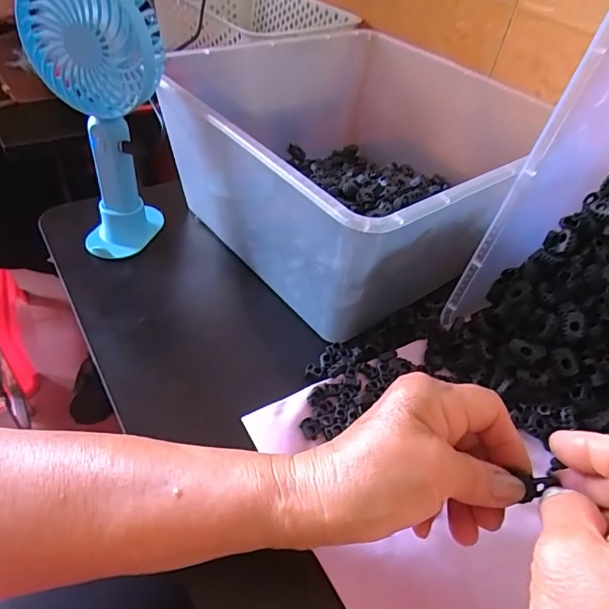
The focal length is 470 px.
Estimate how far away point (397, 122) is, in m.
0.41
